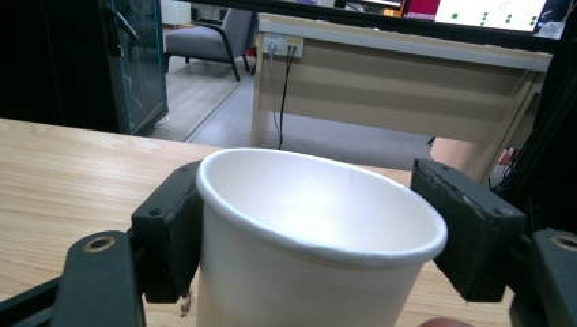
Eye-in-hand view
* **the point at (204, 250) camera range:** 2.8 inches
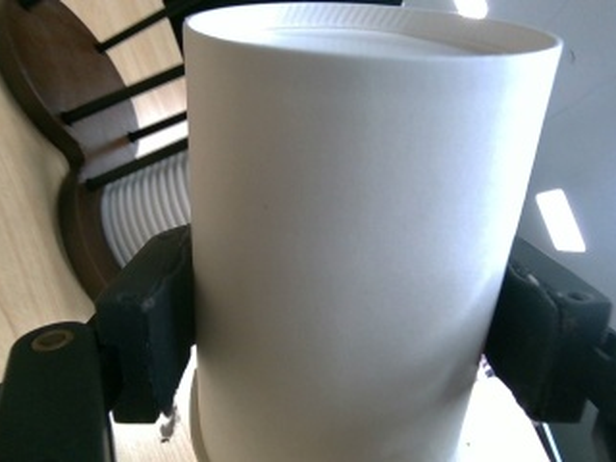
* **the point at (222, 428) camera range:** 3.2 inches
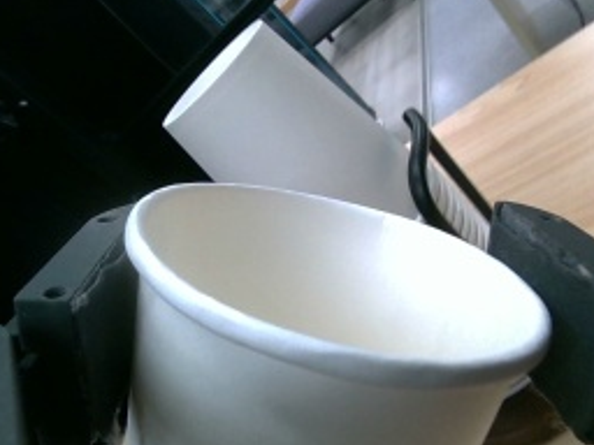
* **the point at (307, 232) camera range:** 4.1 inches
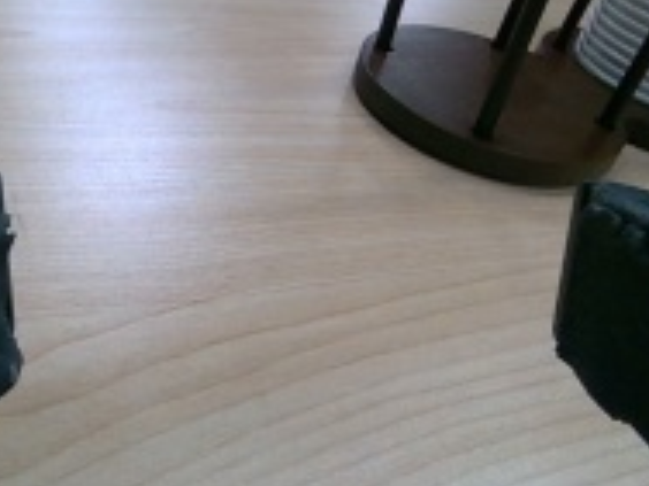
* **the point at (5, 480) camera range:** 5.4 inches
